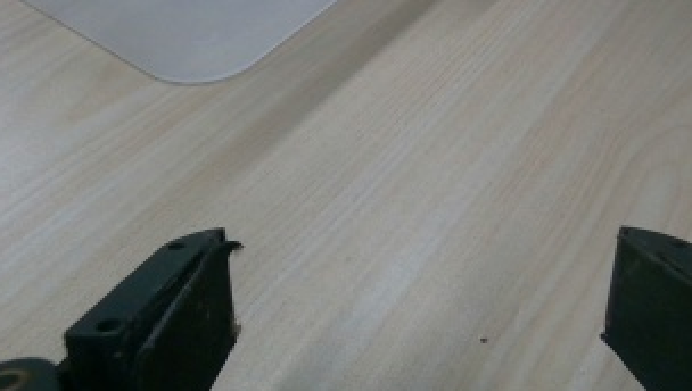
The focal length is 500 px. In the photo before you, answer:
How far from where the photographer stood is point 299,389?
0.410 feet

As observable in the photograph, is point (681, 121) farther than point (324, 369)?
Yes

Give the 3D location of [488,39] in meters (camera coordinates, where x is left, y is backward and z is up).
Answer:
(-0.060, -0.208, 0.066)

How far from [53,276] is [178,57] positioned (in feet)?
0.32

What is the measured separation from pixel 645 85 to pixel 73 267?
0.696 feet

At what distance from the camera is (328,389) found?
125mm

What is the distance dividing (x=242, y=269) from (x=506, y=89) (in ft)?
0.39

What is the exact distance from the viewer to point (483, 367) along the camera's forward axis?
126mm

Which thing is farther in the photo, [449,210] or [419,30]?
[419,30]

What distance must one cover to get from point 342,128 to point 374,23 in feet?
0.21

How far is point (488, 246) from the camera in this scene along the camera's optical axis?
0.486ft

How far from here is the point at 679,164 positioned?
0.541 ft

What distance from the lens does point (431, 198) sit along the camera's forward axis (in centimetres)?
16.0

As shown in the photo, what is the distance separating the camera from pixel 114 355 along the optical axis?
60 mm

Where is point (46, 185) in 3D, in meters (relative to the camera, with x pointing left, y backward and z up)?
(0.097, -0.168, 0.003)

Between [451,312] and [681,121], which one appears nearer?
[451,312]

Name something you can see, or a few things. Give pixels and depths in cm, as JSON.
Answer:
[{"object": "box", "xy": [183, 12], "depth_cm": 22.3}]

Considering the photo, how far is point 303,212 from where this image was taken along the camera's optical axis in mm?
158
